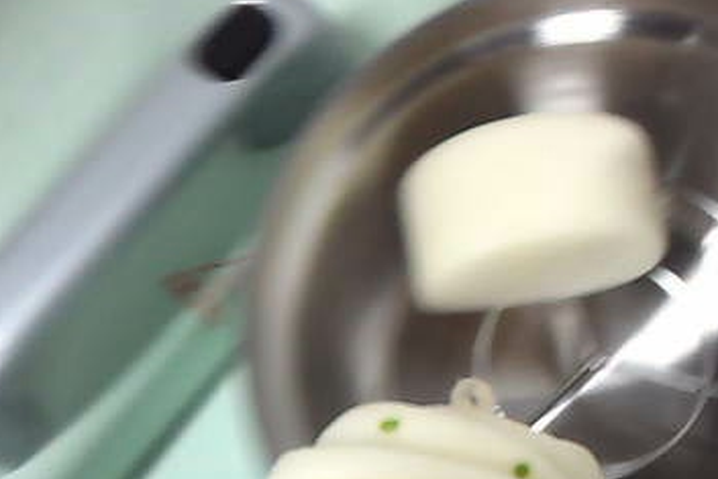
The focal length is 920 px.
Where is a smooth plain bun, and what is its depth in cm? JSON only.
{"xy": [533, 204], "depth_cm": 20.9}
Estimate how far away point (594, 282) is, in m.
0.22
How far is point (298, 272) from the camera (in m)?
0.21
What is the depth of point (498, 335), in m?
0.24
